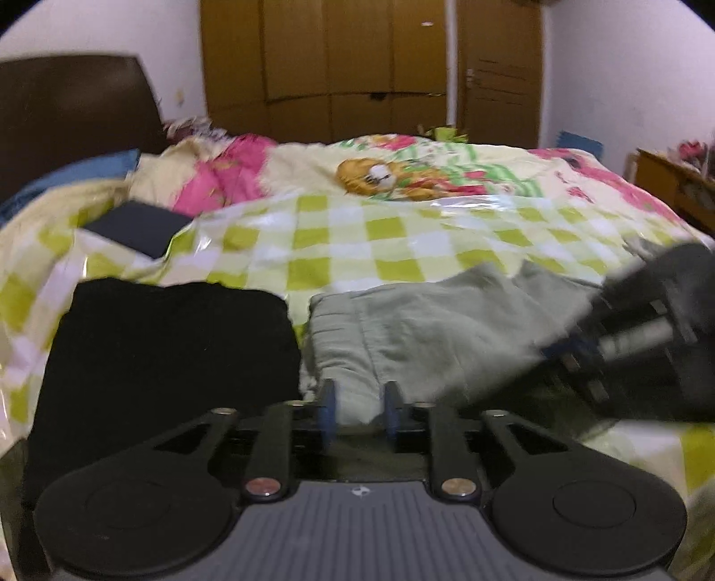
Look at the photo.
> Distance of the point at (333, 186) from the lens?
It's roughly 29.7 in from the lens.
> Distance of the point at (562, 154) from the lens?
It's roughly 45.7 in from the lens.
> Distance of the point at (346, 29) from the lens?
It's roughly 63.6 in from the lens.
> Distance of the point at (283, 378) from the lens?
It's roughly 9.9 in from the lens.
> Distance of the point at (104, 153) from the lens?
It's roughly 27.5 in from the lens.
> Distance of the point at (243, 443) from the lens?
It's roughly 3.3 in from the lens.
